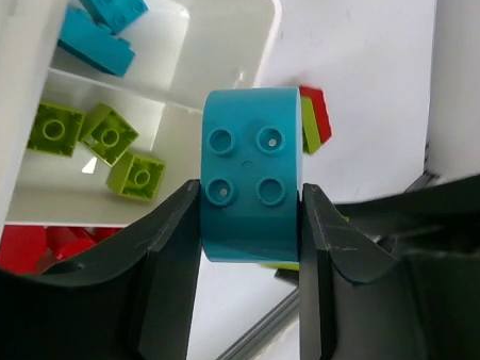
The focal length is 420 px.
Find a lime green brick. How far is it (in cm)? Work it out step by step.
Pixel: (55, 128)
Endpoints: (50, 153), (62, 106)
Size in pixels = √((62 − 50)² + (153 − 106)²) = 49 px
True size ≈ 3.1 cm
Distance = focal length × true size / size in pixels = 420 × 3.1 / 49 = 26.6 cm
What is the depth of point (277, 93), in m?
0.14
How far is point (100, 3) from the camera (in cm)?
26.7
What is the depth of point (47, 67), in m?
0.19
